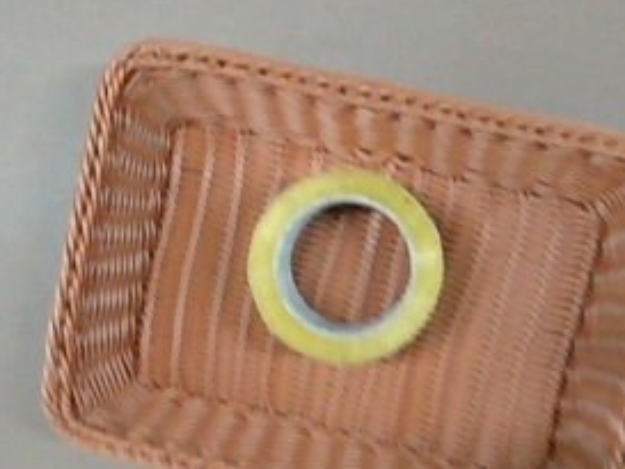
Length of the straight line joining the tape at <269, 275> and the basket at <117, 261>? I need it in centimetres. Digits only. Answer: 9.5
Taking 27cm as the threshold, is the tape at <269, 275> beyond it from the camera? (yes/no) Answer: Yes
How far into the scene is the basket at <117, 261>, counting from the camera? I need it in centimetres. Digits only. Answer: 55.1
For this image, determine the depth of the point at <614, 287>. I need it in centimetres. Digits only. Answer: 52.5
Roughly how far is the point at <5, 94> from the point at <214, 78> in the actual scene? I need it in centimetres. Digits only. Answer: 16.0
Using depth, how far is the point at <584, 399> from the point at <614, 287>? I need it in centimetres. Digits only. Answer: 7.0
